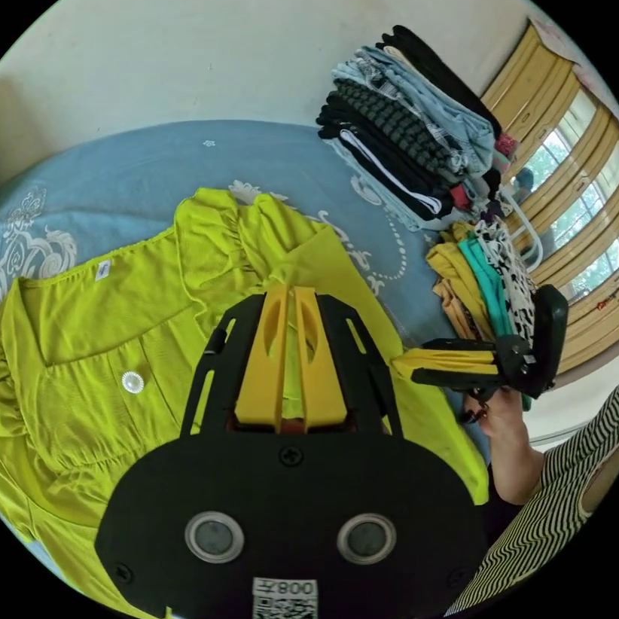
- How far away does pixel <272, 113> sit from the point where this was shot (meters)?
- Approximately 0.411 meters.
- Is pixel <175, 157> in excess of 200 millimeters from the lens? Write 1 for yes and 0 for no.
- 1
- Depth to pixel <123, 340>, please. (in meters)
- Depth: 0.153 meters.
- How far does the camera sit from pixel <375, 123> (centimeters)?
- Maybe 35.1 centimeters.
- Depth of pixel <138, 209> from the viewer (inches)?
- About 8.0 inches from the camera.
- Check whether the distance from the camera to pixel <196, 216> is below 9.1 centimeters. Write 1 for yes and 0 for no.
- 0
